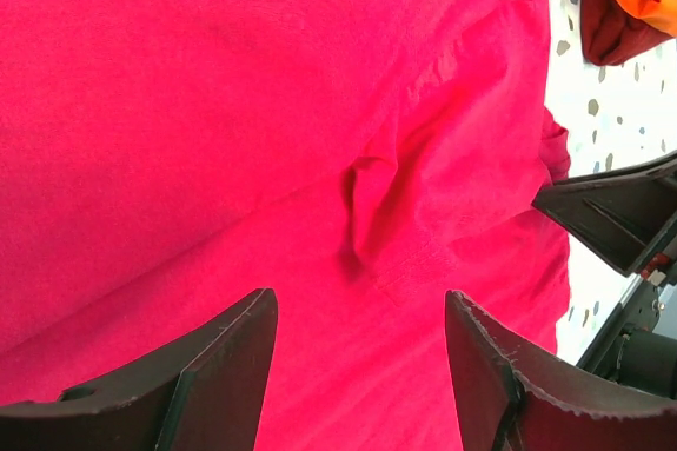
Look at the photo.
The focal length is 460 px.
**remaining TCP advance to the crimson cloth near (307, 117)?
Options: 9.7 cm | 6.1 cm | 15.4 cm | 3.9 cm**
9.7 cm

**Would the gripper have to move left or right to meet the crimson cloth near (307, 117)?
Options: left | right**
left

